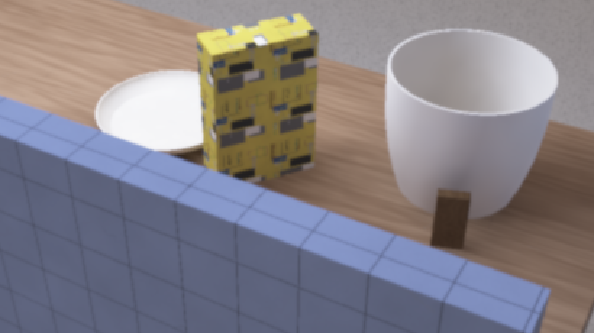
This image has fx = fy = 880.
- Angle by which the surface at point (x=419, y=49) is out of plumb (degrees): 1
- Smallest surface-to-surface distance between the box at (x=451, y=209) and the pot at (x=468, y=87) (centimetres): 2
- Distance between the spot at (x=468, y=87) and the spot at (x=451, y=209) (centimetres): 20
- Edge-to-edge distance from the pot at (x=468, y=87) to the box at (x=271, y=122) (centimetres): 7
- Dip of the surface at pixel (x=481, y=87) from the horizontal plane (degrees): 84
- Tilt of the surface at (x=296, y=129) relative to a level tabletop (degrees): 90
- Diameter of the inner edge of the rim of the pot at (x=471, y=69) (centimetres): 17
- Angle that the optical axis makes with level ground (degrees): 37
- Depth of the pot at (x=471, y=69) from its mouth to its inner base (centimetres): 14
